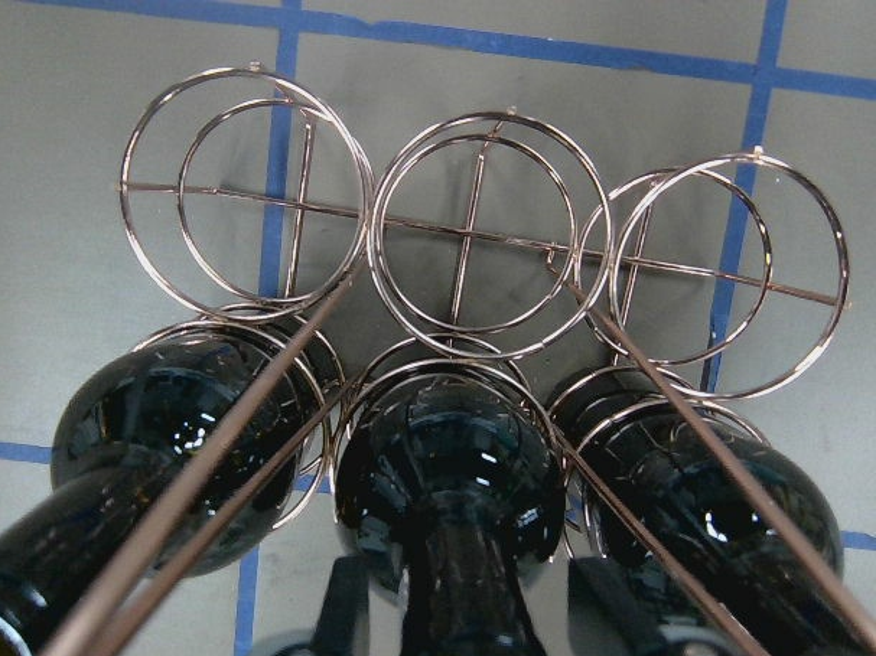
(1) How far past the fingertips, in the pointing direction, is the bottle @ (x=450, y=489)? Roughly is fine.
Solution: approx. 3 cm
